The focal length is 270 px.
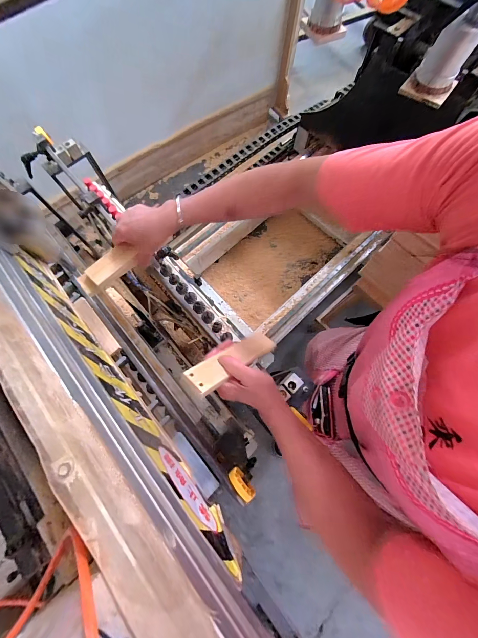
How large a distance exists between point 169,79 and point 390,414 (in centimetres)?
189.8

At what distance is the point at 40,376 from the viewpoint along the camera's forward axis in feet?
0.770

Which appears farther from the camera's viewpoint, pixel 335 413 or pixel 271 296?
pixel 271 296

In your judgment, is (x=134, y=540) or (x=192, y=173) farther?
(x=192, y=173)

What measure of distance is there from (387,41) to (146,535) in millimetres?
1544

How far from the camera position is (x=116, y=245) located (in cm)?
45.1

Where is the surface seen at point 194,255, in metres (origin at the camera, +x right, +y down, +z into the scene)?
(-0.220, -0.324, 1.248)

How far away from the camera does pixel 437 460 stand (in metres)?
0.237

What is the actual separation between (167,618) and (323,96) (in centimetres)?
298.5

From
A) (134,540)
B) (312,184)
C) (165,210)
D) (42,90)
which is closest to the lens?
(134,540)

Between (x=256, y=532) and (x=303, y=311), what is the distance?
91.3 cm

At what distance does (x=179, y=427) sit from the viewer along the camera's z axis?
0.469 m

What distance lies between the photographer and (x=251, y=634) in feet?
0.798

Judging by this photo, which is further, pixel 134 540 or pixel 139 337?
pixel 139 337

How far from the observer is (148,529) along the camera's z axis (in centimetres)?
21.6

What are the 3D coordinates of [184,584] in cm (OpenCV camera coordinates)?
(-3.9, 17.7, 20.6)

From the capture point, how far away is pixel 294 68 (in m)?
1.903

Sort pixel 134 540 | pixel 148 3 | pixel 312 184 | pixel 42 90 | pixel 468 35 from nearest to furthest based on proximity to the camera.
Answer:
pixel 134 540, pixel 312 184, pixel 468 35, pixel 148 3, pixel 42 90

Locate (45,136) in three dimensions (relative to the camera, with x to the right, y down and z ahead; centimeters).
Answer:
(-48.5, -46.1, 58.8)

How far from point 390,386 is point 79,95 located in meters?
1.924

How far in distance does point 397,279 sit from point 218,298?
887mm

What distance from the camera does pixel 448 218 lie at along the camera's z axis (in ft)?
0.778

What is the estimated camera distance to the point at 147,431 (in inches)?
13.51
